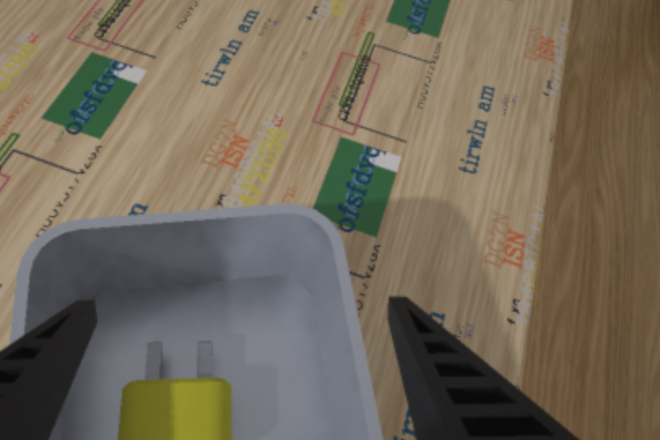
Q1. my fingertips and the bin at (x=230, y=299): how far apart (centimetres)? Round it.
A1. About 16 cm

Q2. So is the plug at (x=176, y=411) left of the fingers, or right of them?
A2. Left

Q3. In 3D, how far are the fingertips from the spot at pixel (x=145, y=164) (centimetres)? Round it.
A3. About 21 cm

Q4. how far away is the plug at (x=176, y=411) from the camera in this shot
Use centimetres. Round it.
A4. About 24 cm

Q5. how far is the spot at pixel (x=449, y=203) in front of gripper along the direction its pointing
Use centimetres. Round it.
A5. About 20 cm

